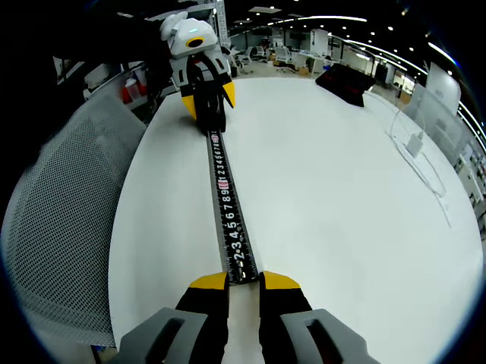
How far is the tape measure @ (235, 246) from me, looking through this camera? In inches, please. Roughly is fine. 5 in
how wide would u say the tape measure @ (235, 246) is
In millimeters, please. 26 mm
